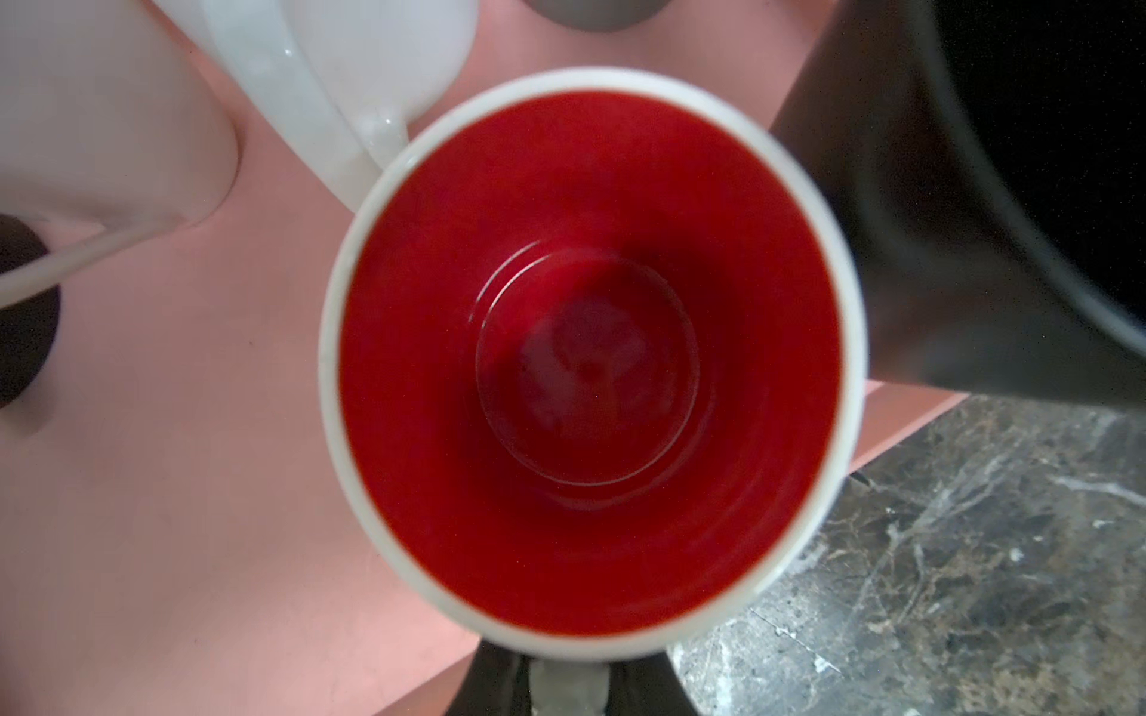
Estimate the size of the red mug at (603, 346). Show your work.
Real span: about 8.5 cm
Endpoints: (410, 584), (773, 139)
Span in pixels = sqrt((773 - 410)^2 + (584 - 139)^2) = 574 px
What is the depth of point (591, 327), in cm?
12.9
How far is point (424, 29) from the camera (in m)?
0.121
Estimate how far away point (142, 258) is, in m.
0.156
